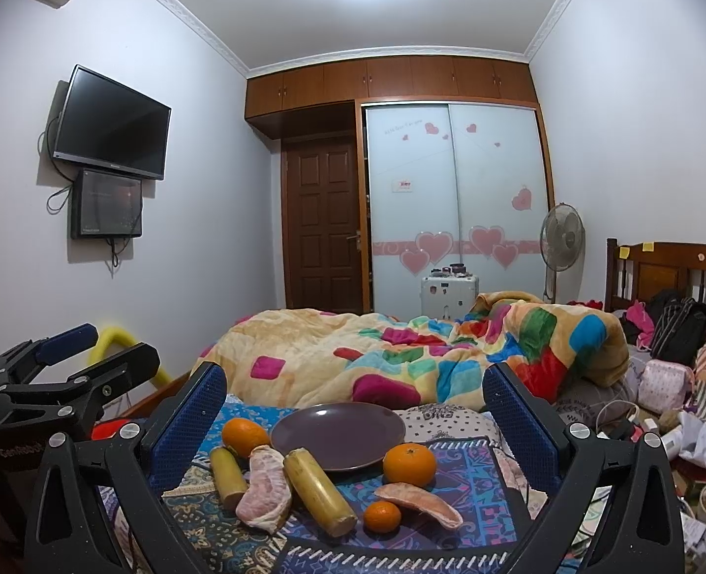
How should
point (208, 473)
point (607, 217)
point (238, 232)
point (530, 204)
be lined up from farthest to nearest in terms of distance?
point (238, 232)
point (530, 204)
point (607, 217)
point (208, 473)

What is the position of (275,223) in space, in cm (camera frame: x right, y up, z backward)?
(-79.8, 65.6, -303.1)

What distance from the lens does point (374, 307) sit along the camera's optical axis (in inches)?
93.09

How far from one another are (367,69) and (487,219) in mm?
1585

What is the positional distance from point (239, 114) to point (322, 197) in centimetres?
115.7

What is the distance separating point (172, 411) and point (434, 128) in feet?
8.19

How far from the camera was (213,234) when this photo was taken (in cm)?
200.8

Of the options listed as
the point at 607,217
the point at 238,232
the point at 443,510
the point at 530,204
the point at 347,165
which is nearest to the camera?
the point at 443,510

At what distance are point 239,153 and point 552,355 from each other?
258.0cm

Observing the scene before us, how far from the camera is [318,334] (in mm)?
1080

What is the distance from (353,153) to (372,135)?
0.62 m

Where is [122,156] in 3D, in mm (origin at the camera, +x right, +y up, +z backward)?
(-1076, 603, -1018)

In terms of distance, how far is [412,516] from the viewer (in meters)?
0.25

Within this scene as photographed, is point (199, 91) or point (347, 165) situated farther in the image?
point (347, 165)

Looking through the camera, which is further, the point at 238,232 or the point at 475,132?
the point at 238,232

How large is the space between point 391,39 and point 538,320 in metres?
2.39

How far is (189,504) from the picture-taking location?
0.24m

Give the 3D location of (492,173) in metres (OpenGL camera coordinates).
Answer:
(1.079, 0.871, -2.058)

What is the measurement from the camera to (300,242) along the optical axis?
3.02 m

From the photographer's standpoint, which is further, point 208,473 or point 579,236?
point 579,236

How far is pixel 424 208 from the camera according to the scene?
2212 mm

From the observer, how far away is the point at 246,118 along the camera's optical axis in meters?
2.31

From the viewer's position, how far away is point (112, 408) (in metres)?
1.00
